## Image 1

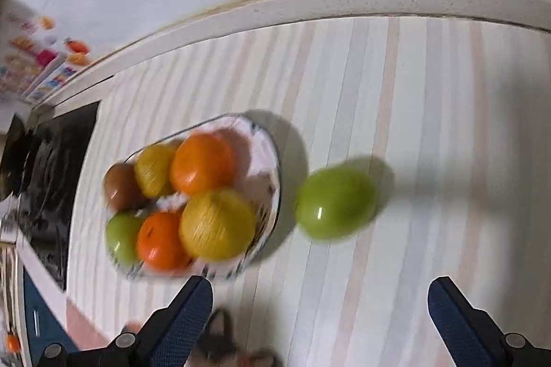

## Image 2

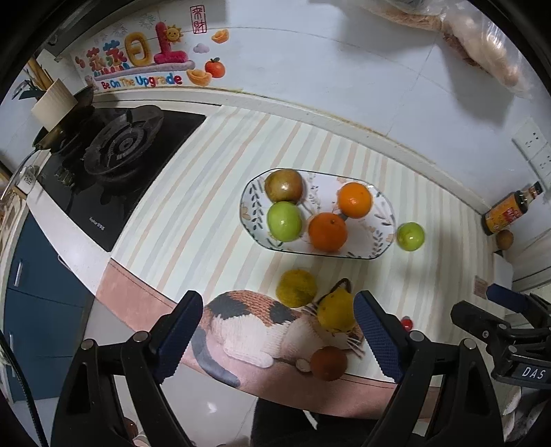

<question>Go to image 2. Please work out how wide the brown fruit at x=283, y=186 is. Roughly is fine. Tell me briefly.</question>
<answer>A gripper closing on the brown fruit at x=283, y=186 needs an opening of about 6 cm.</answer>
